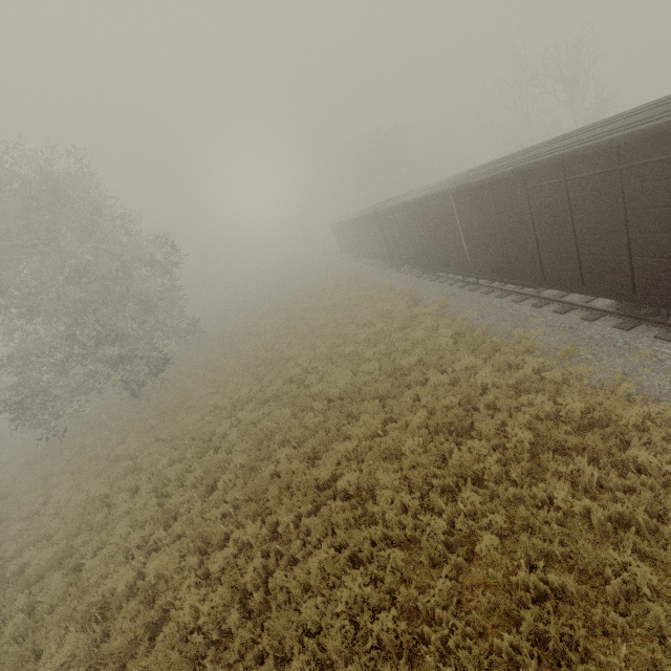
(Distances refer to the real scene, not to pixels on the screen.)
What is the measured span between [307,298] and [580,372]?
83.0ft

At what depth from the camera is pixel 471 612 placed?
5.30 meters

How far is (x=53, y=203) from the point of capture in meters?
16.9

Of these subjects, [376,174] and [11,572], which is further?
[376,174]

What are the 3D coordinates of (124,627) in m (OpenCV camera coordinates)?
(-4.28, 5.92, 6.80)

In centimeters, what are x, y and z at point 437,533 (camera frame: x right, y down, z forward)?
(189, 364, 619)

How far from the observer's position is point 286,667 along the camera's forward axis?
5449 millimetres

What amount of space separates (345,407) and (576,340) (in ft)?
23.5

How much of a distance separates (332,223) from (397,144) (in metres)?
18.6

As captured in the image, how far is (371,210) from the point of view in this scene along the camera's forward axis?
76.6 ft

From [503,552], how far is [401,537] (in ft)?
6.11

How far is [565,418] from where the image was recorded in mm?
7922

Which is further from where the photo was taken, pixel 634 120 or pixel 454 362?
pixel 454 362

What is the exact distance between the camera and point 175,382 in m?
22.9

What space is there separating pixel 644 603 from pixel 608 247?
6.85m

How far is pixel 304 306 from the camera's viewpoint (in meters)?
28.8

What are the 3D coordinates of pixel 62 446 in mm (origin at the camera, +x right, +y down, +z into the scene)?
(-17121, 6934, 21031)

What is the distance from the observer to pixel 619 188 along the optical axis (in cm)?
697

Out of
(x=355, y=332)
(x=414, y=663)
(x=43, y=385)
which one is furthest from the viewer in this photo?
(x=43, y=385)

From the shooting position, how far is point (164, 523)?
32.4 ft

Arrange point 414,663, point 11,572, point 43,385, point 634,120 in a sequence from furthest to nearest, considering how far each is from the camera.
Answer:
point 43,385, point 11,572, point 634,120, point 414,663

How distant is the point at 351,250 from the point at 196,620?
31.5 m

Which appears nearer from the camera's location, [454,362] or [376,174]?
[454,362]
